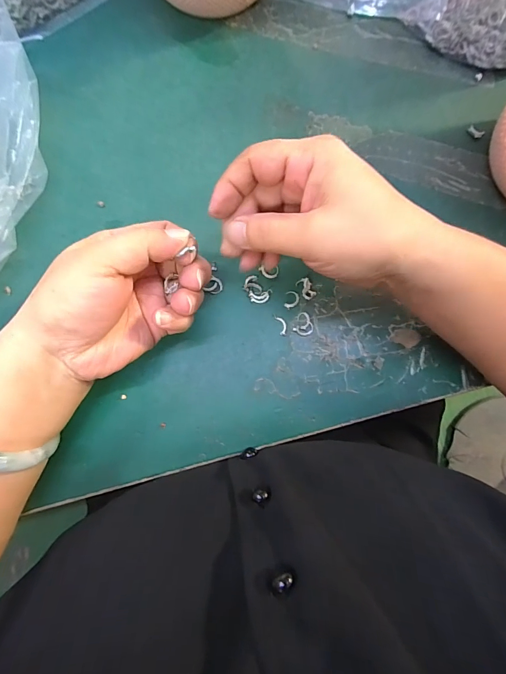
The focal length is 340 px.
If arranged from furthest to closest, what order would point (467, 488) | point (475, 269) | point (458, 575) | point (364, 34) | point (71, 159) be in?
1. point (364, 34)
2. point (71, 159)
3. point (467, 488)
4. point (475, 269)
5. point (458, 575)

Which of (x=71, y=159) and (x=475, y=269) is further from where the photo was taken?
(x=71, y=159)

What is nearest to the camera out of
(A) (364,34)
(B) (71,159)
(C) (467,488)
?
(C) (467,488)

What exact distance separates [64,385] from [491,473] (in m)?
1.098

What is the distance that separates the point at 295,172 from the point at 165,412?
17.3 centimetres

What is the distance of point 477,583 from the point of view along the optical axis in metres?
0.143

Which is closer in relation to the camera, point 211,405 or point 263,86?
point 211,405

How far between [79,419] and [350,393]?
0.629 feet

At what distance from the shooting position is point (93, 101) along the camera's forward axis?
0.912 ft

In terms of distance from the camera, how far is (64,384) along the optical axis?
18.7 centimetres

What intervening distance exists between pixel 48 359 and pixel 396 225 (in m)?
0.190

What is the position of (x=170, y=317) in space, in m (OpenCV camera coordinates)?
(-0.048, -0.011, 0.195)

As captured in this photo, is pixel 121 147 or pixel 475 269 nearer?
pixel 475 269

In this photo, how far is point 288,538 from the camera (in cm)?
15.5

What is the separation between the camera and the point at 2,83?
229mm

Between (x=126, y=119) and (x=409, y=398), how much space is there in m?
0.312

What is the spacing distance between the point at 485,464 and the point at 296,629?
103.0 cm

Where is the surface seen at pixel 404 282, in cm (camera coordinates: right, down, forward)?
(8.4, -3.0, 18.8)

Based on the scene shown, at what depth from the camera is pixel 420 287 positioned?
187 mm

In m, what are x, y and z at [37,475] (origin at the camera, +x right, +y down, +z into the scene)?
(-0.134, 0.086, 0.210)

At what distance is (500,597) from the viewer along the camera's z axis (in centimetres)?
13.9

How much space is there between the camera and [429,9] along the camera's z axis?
282 millimetres

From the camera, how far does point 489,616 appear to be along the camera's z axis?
0.436 ft
